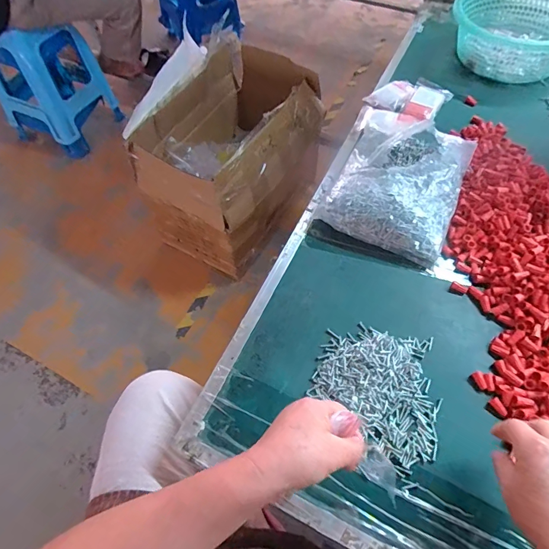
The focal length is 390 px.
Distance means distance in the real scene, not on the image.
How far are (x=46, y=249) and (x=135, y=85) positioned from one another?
103.2 cm

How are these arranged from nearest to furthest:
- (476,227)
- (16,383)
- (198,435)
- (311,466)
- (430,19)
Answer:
(311,466)
(198,435)
(476,227)
(430,19)
(16,383)

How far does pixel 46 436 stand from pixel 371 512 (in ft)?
3.780

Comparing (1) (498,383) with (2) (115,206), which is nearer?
(1) (498,383)

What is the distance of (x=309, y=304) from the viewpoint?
1.880 feet

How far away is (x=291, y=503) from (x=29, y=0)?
1787 mm

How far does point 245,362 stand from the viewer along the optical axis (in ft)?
1.743

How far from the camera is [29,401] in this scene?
1.279 metres

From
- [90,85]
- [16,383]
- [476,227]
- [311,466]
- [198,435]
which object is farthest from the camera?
[90,85]

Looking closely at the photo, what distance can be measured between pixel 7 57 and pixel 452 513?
6.755ft

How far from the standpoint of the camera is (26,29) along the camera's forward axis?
1477mm

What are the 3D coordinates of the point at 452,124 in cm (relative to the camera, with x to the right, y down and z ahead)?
(34.2, -28.9, 75.6)

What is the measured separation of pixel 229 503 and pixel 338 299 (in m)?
0.324

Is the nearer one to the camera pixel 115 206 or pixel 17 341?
pixel 17 341

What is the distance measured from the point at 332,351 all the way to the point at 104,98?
6.184 feet

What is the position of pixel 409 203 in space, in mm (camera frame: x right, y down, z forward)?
(205, -107, 595)

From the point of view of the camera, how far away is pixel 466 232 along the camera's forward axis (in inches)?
23.92

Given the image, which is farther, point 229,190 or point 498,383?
point 229,190

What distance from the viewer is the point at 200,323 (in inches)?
54.50

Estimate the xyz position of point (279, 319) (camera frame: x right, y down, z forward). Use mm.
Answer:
(7, 65, 563)

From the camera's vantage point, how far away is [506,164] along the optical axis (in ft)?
2.117

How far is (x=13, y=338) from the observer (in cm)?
143.5

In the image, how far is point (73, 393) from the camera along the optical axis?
127.5cm
